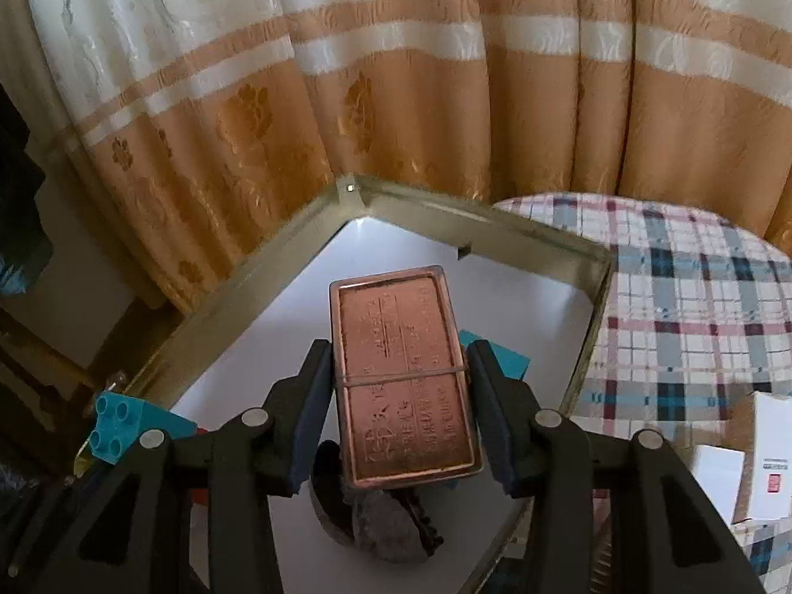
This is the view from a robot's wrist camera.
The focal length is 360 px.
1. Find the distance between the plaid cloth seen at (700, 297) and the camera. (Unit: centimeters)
The plaid cloth seen at (700, 297) sits about 18.7cm away.
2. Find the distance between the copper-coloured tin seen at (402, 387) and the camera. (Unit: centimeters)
The copper-coloured tin seen at (402, 387) sits about 10.7cm away.
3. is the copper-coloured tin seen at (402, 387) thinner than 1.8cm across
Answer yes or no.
No.
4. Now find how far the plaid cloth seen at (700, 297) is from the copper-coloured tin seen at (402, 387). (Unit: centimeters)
Best guess: 23.0cm.
